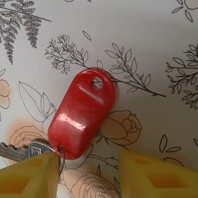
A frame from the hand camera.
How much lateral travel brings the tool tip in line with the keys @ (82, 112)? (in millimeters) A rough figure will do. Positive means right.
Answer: -3
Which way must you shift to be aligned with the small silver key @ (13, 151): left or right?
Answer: left
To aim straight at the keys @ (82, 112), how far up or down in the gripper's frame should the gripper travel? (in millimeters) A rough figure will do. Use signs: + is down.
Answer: -18
